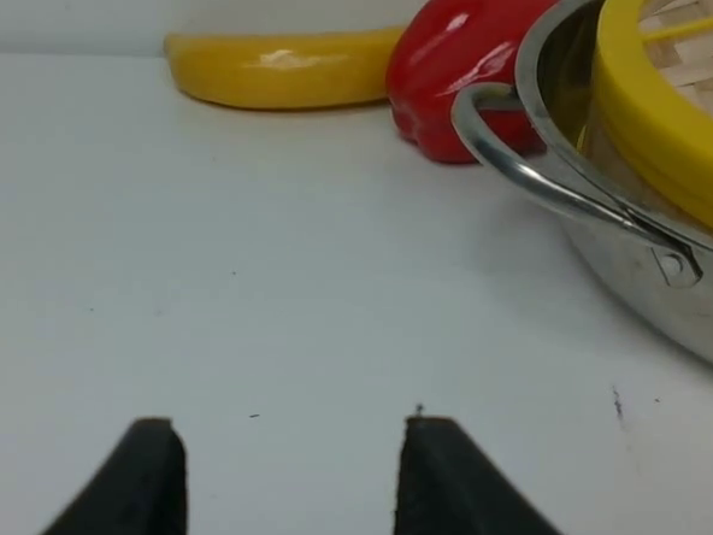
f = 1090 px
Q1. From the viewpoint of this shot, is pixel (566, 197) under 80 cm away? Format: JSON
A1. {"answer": true}

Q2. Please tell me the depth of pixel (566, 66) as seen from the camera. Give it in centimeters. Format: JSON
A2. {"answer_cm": 45.1}

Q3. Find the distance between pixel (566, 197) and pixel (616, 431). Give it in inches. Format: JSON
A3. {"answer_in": 3.2}

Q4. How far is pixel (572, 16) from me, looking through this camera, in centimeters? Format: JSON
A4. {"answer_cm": 45.9}

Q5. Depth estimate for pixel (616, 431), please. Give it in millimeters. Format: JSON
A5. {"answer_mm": 372}

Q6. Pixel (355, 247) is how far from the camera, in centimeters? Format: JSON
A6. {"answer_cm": 44.9}

